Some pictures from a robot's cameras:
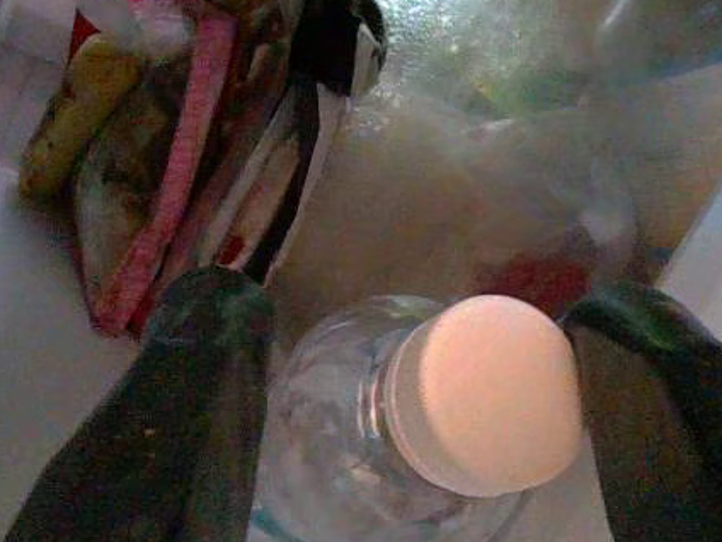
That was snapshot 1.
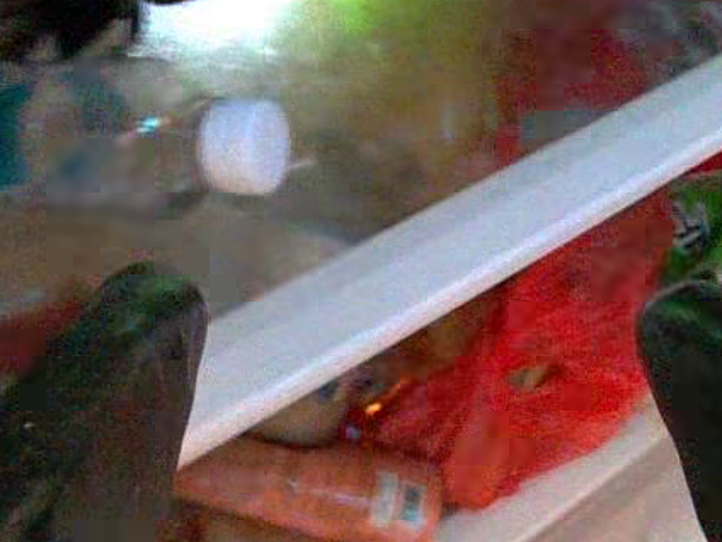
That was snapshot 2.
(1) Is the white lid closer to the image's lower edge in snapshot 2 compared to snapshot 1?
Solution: no
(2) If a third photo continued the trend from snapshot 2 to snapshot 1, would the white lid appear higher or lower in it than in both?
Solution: lower
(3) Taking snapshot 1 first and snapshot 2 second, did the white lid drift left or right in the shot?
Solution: left
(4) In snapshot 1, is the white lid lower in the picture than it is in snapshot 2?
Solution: yes
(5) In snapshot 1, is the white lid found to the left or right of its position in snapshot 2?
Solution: right
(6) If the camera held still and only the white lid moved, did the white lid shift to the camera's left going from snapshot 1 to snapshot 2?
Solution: yes
